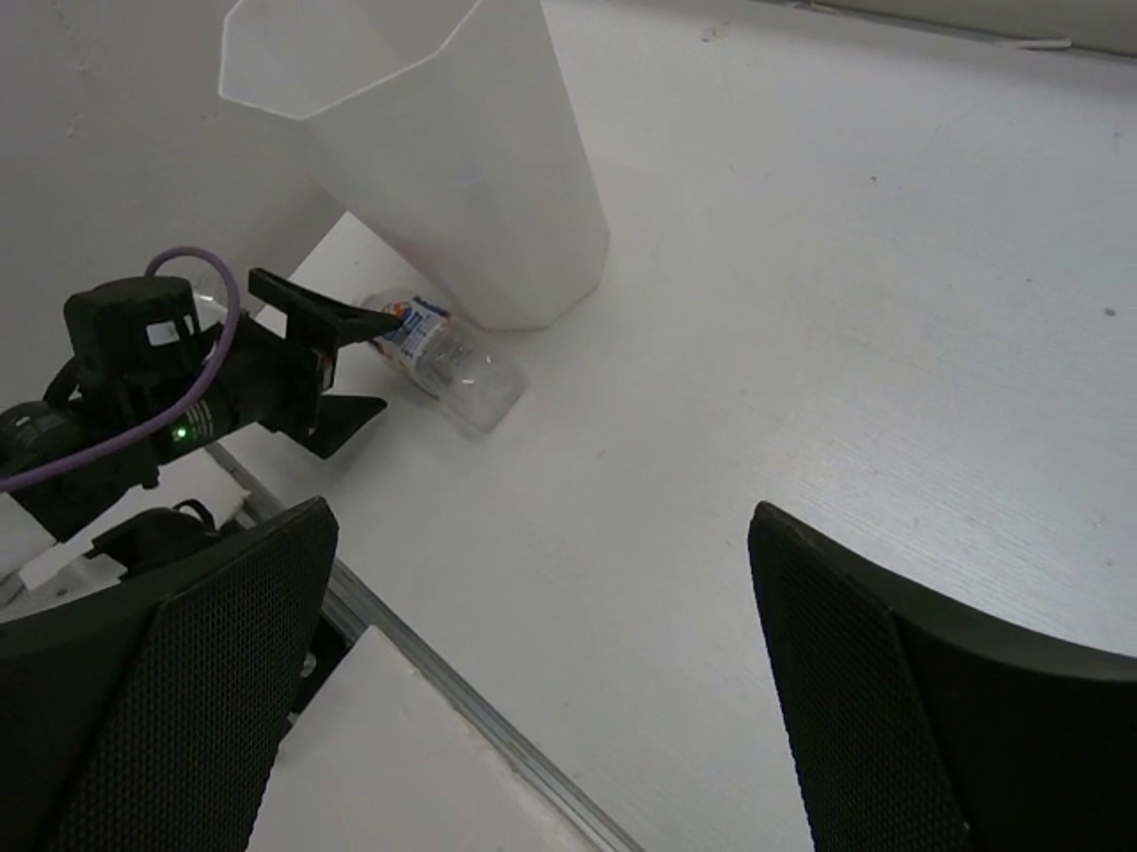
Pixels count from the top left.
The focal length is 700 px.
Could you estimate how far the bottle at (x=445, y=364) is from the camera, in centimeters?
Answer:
It's roughly 58.5 cm from the lens.
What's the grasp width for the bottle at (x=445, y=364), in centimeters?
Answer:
Close to 6.4 cm.
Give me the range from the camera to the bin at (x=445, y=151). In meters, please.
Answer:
It's about 0.434 m away.
